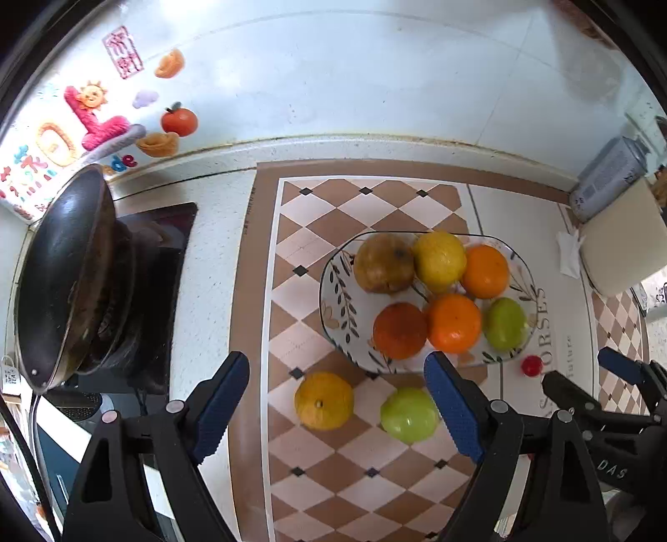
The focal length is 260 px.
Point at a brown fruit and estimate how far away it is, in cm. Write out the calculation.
Location: (384, 262)
Endpoints: (353, 263), (414, 263)
Size in the image = 414 − 353 = 61 px
True size ≈ 5.9 cm
Distance from the camera = focal length × true size / size in the image = 260 × 5.9 / 61 = 25.1 cm
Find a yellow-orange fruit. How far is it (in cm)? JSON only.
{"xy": [324, 400], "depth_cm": 20.8}
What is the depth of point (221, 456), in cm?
23.5
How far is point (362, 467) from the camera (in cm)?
23.3
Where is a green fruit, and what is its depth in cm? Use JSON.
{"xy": [409, 415], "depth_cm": 20.8}
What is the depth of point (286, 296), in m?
0.296
